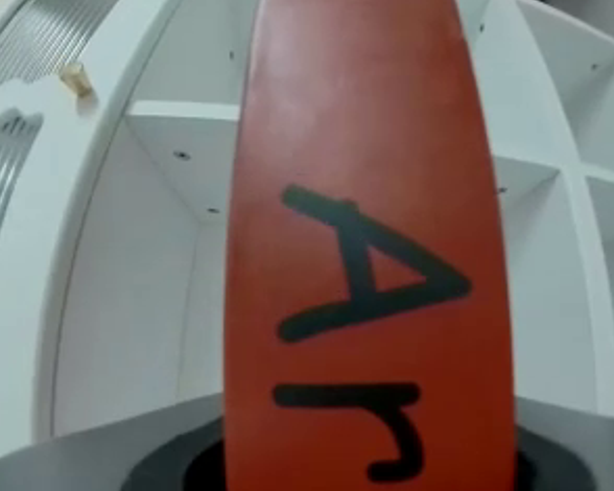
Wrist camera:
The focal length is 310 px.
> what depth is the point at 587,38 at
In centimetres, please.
32.9cm
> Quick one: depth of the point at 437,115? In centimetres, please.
5.8cm
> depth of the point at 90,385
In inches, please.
8.1in
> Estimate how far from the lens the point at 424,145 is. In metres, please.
0.057m
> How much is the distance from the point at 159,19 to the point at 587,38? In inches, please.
23.9in
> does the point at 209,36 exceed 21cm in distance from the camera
yes
